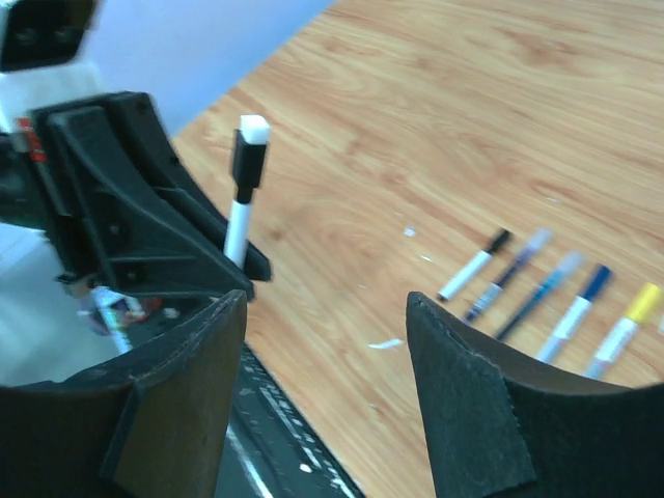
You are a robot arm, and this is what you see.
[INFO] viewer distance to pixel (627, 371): 34 centimetres
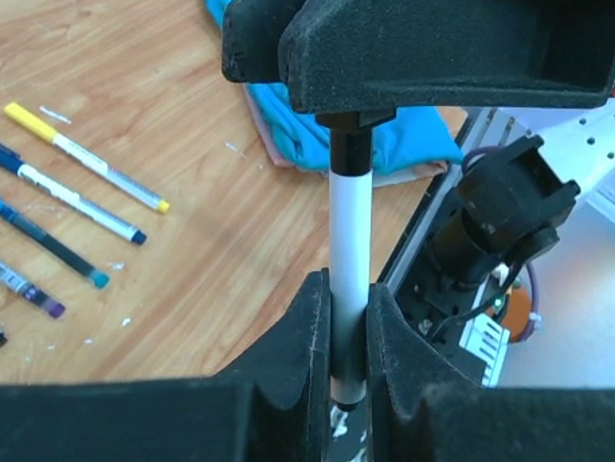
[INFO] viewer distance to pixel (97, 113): 45 centimetres
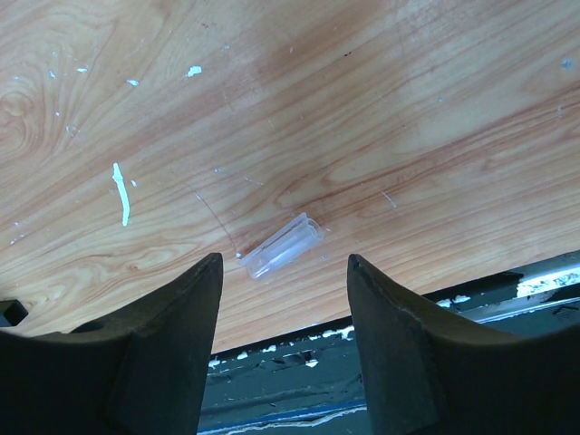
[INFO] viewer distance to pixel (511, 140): 13 centimetres
